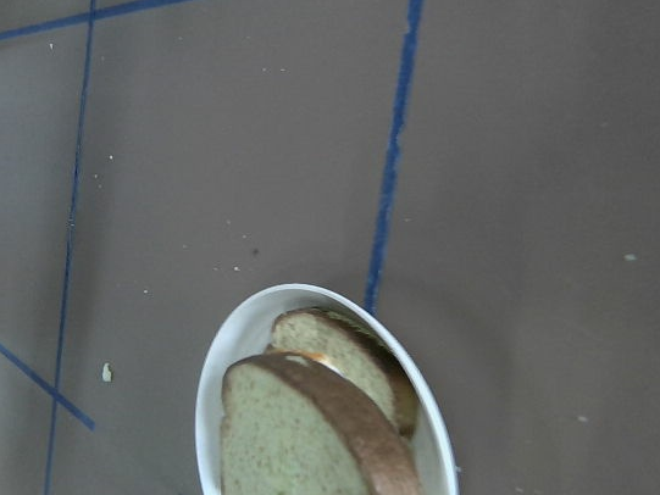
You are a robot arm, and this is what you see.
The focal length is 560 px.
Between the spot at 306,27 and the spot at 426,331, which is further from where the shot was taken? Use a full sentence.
Of the spot at 426,331 and the spot at 306,27, the camera is farther from the spot at 306,27.
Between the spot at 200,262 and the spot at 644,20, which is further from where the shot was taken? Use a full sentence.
Of the spot at 644,20 and the spot at 200,262, the camera is farther from the spot at 200,262.
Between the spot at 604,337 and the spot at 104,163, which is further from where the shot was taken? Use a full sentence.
Of the spot at 104,163 and the spot at 604,337, the camera is farther from the spot at 104,163.
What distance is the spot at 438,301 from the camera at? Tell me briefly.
The scene depth at the spot at 438,301 is 30 centimeters.
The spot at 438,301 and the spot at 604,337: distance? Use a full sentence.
Between the spot at 438,301 and the spot at 604,337, the distance is 8 centimeters.
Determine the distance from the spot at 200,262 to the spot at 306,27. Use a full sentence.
The Euclidean distance from the spot at 200,262 to the spot at 306,27 measures 19 centimeters.
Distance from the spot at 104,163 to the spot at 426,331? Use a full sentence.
The real-world distance between the spot at 426,331 and the spot at 104,163 is approximately 39 centimeters.
